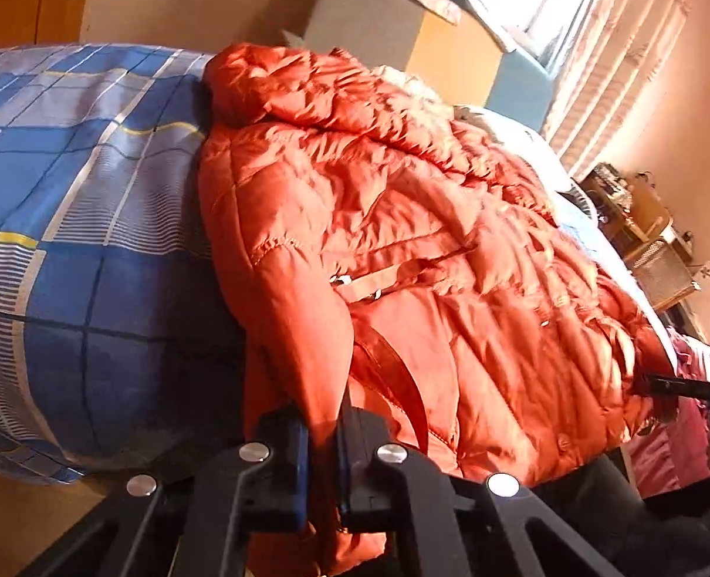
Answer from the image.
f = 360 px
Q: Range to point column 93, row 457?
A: ~5.8 inches.
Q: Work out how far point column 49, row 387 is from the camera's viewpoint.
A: ~4.9 inches.
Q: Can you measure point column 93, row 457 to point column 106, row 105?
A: ~12.3 inches.
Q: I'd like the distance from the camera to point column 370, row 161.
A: ~9.7 inches.
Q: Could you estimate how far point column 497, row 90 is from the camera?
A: ~47.9 inches.
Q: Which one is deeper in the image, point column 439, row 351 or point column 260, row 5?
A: Point column 260, row 5.
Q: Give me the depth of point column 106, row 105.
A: ~10.1 inches.
